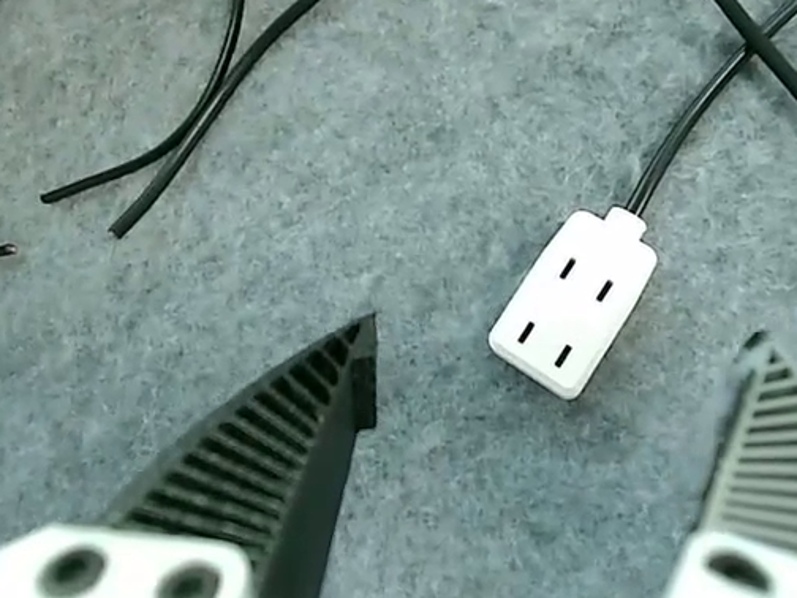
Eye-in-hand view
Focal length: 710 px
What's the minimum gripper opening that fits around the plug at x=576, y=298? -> 2.9 cm
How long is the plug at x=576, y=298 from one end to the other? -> 5.5 cm
